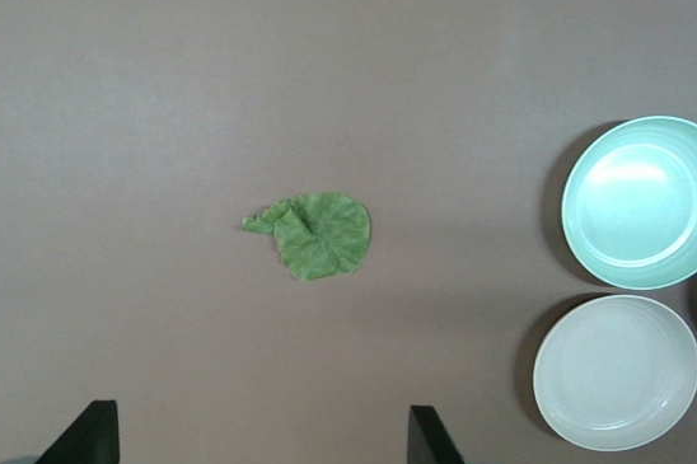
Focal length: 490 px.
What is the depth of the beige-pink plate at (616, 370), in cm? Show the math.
Actual span ≈ 19.7 cm
Edges: (615, 295), (615, 450)
Apparent span = 450 − 295 = 155 px
Distance = focal length × actual span / apparent span = 490 × 19.7 / 155 = 62.3 cm
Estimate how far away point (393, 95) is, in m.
0.568
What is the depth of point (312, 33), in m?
0.560
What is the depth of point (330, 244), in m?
0.594
